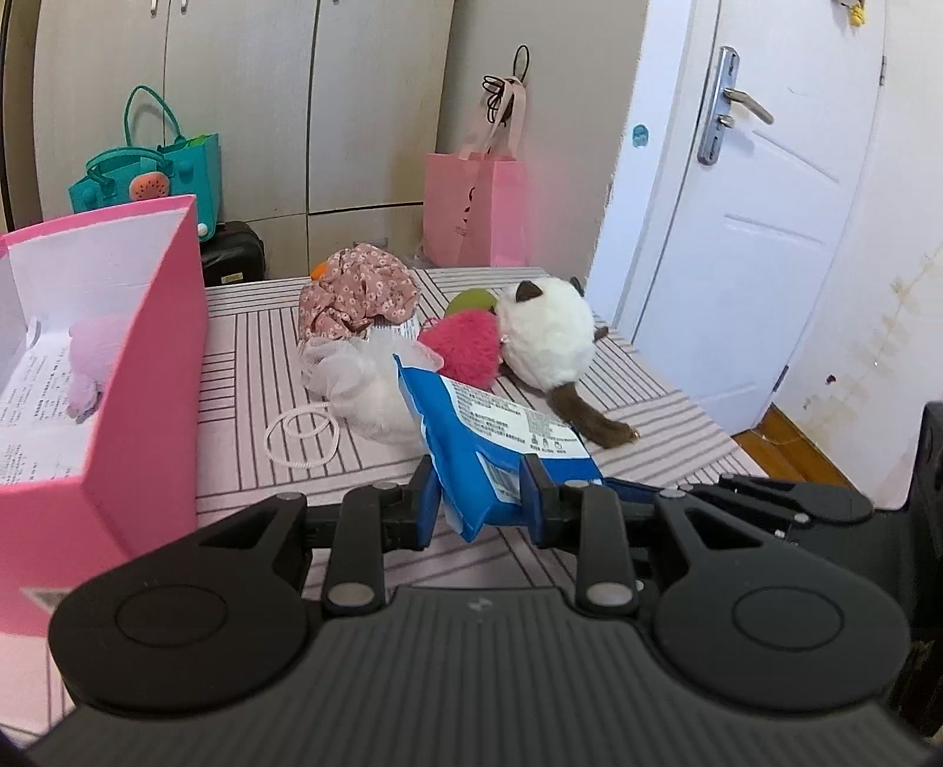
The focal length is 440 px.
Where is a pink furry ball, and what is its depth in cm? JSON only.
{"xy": [466, 339], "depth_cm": 29.8}
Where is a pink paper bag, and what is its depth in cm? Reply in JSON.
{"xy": [476, 190], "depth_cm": 81.1}
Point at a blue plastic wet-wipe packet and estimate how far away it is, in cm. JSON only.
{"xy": [476, 435], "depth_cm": 17.0}
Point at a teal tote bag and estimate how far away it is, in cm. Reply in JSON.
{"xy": [188, 163], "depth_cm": 62.9}
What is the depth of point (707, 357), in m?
0.955
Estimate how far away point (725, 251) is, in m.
0.768
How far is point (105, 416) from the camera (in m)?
0.098
